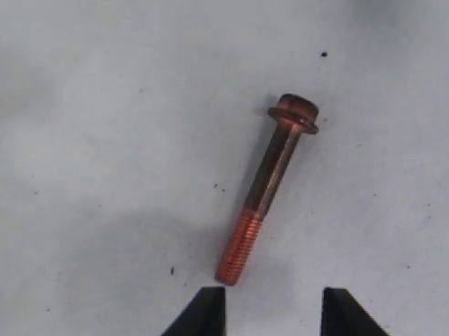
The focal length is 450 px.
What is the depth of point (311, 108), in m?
0.17
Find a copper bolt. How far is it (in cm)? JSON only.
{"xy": [271, 187], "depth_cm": 16.9}
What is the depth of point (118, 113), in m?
0.17
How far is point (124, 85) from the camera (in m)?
0.17
